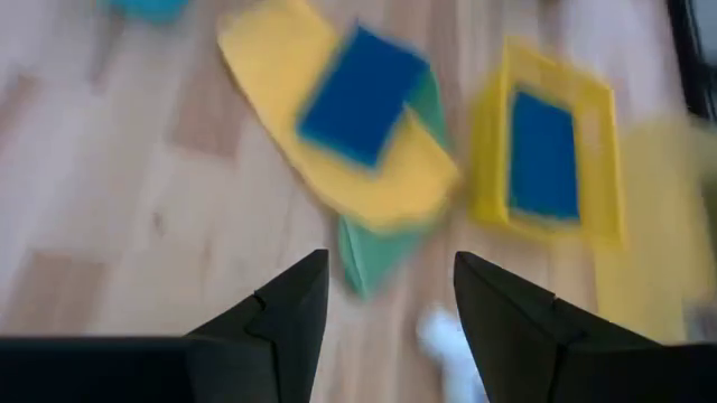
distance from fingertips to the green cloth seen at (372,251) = 13 centimeters
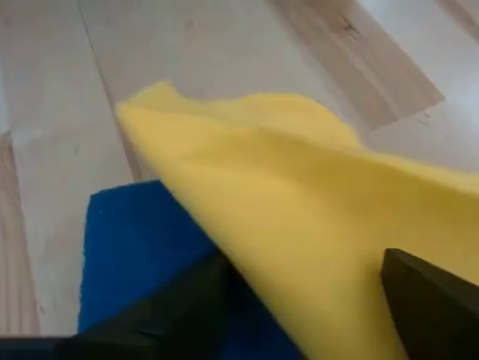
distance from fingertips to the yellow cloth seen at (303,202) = 2 centimeters
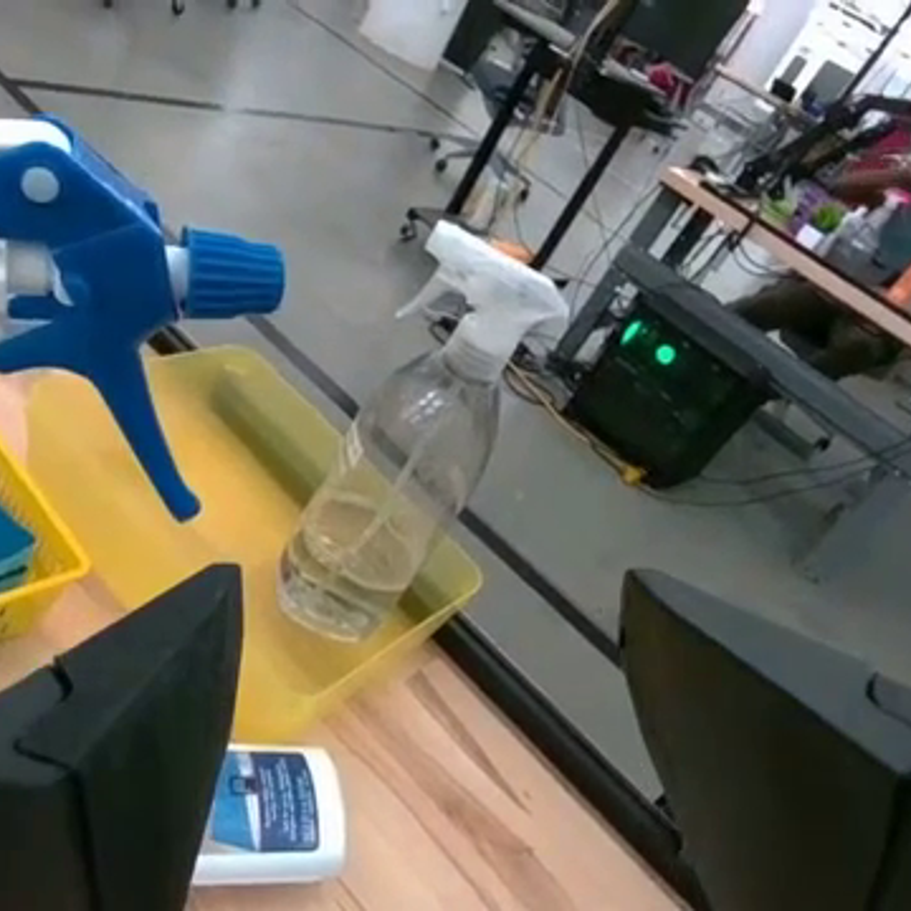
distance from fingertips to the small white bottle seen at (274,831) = 31 centimeters
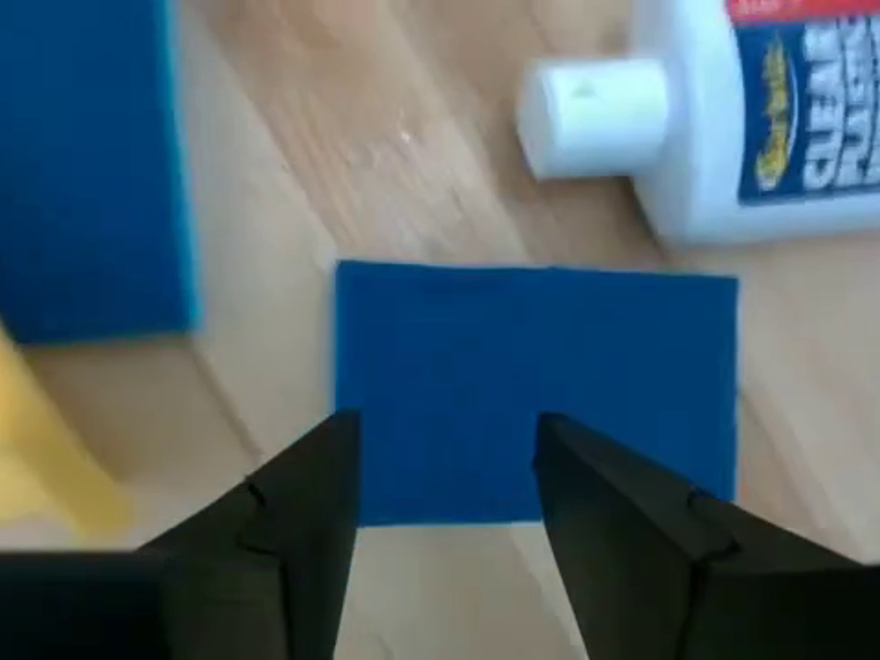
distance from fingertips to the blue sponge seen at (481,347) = 4 centimeters
